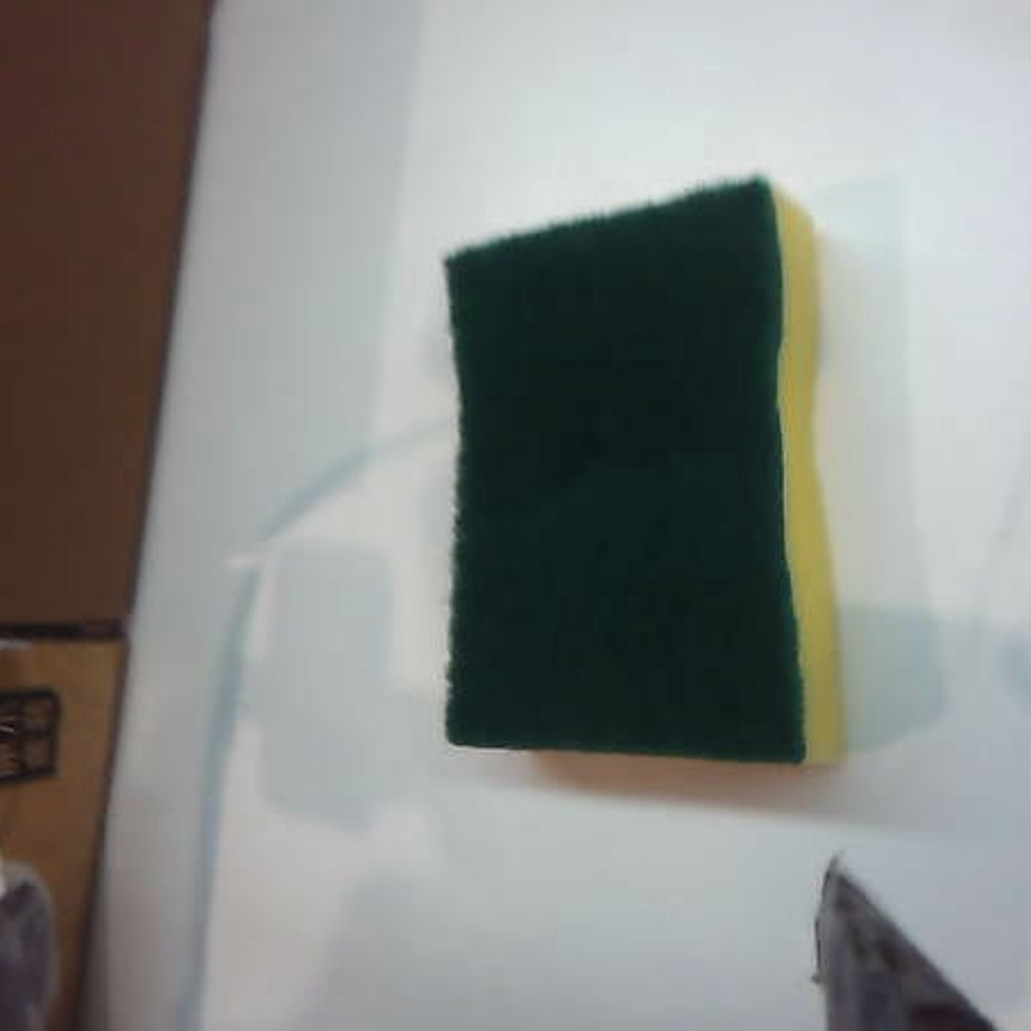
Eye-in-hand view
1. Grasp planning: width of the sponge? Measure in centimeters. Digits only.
7.0
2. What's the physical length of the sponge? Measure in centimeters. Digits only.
10.1
